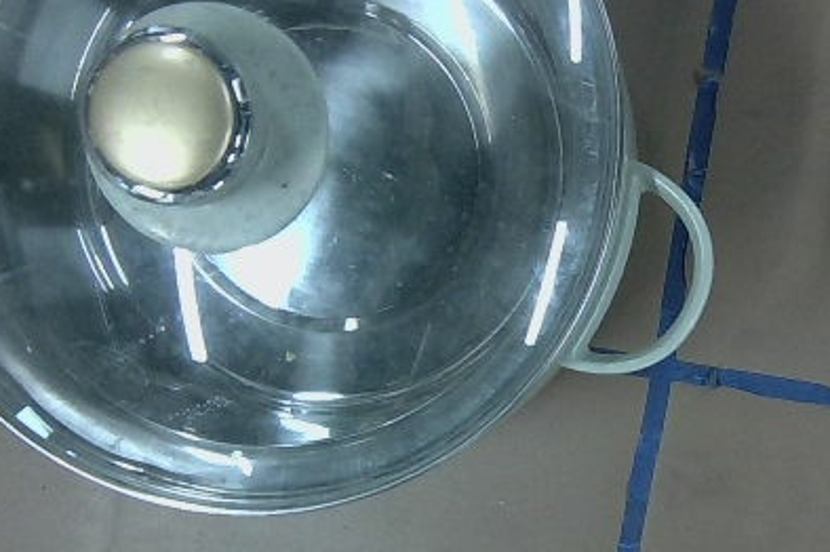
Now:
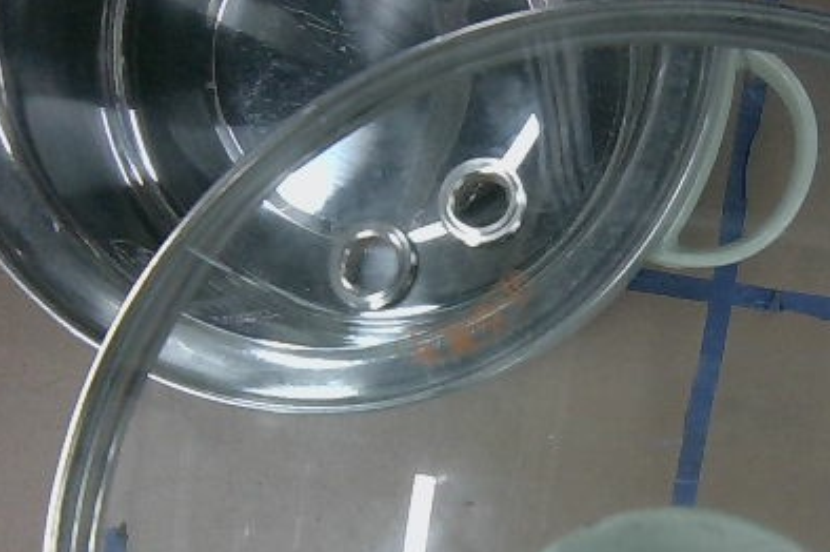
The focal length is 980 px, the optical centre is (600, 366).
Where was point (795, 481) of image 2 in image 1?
[732, 546]
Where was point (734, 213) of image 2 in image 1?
[674, 294]
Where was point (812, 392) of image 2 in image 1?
[748, 464]
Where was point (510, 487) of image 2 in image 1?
[464, 549]
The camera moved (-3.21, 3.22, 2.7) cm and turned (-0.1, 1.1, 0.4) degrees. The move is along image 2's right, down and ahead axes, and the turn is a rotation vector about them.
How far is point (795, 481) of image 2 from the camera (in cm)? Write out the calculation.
Match in image 1: (732, 546)
Lens distortion: small
Without the rotation = (732, 546) rotated by (0.1, -1.1, -0.4) degrees = (714, 543)
Disparity in x = 714 - 795 = -81 px
Pixels from centre = 714 - 600 = 114 px
Depth = (focal length × move right - pixels from centre × move ahead) / disparity = (980 × (-3.21) - 114 × 2.7) / (-81) = (-3145.8 - 307.8) / (-81) = -3453.6 / (-81) = 42.6 cm
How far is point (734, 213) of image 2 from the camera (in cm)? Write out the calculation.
Match in image 1: (674, 294)
Lens distortion: small
Without the rotation = (674, 294) rotated by (0.1, -1.1, -0.4) degrees = (655, 292)
Disparity in x = 655 - 734 = -79 px
Pixels from centre = 655 - 600 = 55 px
Depth = (focal length × move right - pixels from centre × move ahead) / disparity = (980 × (-3.21) - 55 × 2.7) / (-79) = (-3145.8 - 148.5) / (-79) = -3294.3 / (-79) = 41.7 cm
